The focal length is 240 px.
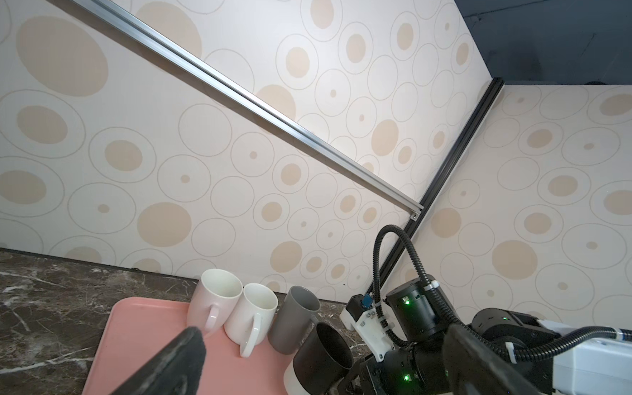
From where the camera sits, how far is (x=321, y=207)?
73.8 cm

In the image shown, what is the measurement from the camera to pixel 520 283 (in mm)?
639

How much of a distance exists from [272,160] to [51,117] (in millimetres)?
393

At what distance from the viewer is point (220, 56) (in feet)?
1.61

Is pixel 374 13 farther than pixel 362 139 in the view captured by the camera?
No

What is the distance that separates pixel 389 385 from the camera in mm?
316

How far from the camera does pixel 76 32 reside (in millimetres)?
401

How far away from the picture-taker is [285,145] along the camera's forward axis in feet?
2.03

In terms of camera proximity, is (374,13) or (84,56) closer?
(84,56)

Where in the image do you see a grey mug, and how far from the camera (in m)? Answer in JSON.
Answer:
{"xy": [297, 325], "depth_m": 0.510}

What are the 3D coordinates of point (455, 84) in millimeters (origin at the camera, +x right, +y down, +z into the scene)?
(460, -349, 790)

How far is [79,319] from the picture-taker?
0.38m

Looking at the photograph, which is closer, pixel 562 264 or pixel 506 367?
pixel 506 367

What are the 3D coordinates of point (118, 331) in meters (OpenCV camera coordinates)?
(-0.319, 0.202, 0.391)

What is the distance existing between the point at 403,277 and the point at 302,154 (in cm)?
59.6

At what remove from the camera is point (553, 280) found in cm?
59.1

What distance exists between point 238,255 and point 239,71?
428 mm

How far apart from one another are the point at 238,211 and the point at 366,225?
443 millimetres
